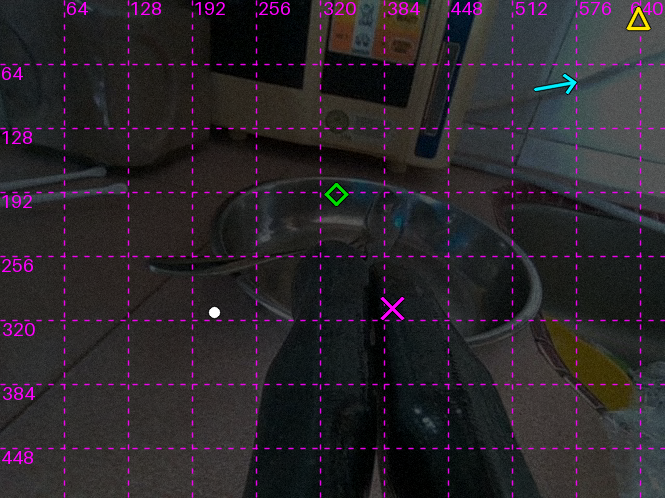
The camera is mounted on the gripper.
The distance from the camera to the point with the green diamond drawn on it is 26.9 cm.
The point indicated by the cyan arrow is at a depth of 45.2 cm.
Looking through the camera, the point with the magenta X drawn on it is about 7.3 cm away.
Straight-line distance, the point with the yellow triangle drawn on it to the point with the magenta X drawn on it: 51.6 cm.
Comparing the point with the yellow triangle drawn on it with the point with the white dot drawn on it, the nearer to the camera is the point with the white dot drawn on it.
